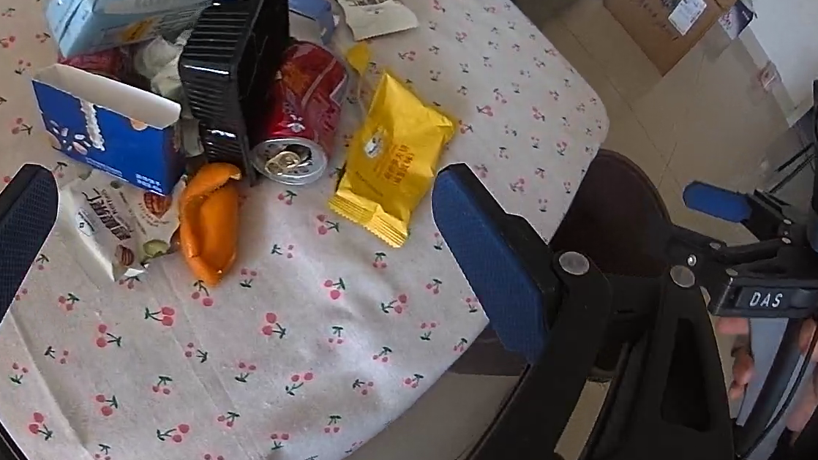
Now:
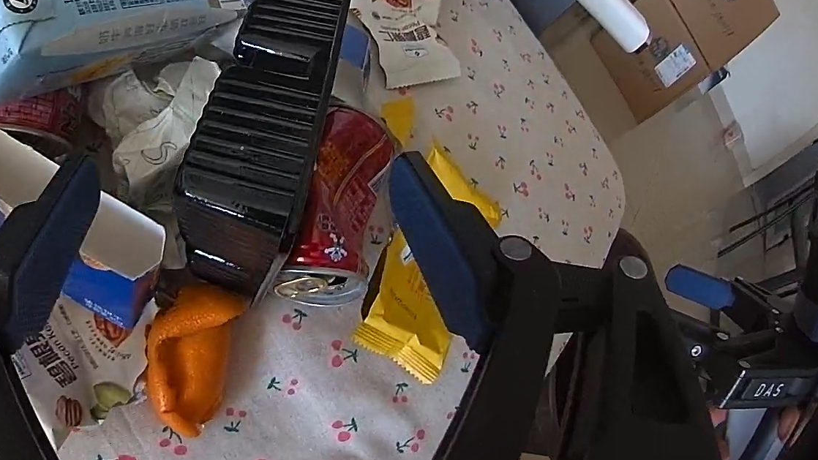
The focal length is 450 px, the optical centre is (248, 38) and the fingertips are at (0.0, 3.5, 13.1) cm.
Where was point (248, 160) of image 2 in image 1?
[212, 48]
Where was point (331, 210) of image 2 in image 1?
[298, 108]
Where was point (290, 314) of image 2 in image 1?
[283, 194]
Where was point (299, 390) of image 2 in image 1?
[295, 254]
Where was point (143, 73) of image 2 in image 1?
[167, 36]
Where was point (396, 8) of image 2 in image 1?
out of view
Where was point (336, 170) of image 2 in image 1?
[300, 82]
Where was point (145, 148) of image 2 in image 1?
[169, 74]
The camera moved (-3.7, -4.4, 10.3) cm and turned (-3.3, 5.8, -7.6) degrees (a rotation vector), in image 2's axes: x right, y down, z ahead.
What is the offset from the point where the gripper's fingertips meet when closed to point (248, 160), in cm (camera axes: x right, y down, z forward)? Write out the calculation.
Same point in image 1: (212, 48)
Lens distortion: small
Corrected for the turn = (212, 48) rotated by (3.3, -5.8, 7.6) degrees = (166, 14)
Disparity in y = 14 − 160 = -146 px
Pixels from centre = 14 − 38 = -24 px
Depth = (focal length × move down − pixels from centre × move ahead) / disparity = (450 × (-4.4) − (-24) × 10.3) / (-146) = (-1980 − (-247.2)) / (-146) = -1732.8 / (-146) = 11.9 cm
Right of the camera = (x − centre x) × depth / focal length = (248 − 248) × 11.9 / 450 = 0.0 cm
Down from the camera = (y − centre y) × depth / focal length = (160 − 38) × 11.9 / 450 = 3.2 cm
Offset = (right, down, depth) − fingertips = (0.0, 3.2, 11.9) − (0.0, 3.5, 13.1) = (0.0, -0.3, -1.2) cm
Between the fingers? yes
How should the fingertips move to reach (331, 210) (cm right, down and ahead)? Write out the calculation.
Same point in image 1: (298, 108)
Lens distortion: too large to triangulate
Depth by eye ≈ 16.8 cm
Right of the camera ≈ 3.3 cm
Down from the camera ≈ 6.8 cm
Offset = (right, down, depth) − fingertips = (3.3, 6.8, 16.8) − (0.0, 3.5, 13.1) = (3.3, 3.3, 3.7) cm
Between the fingers? no
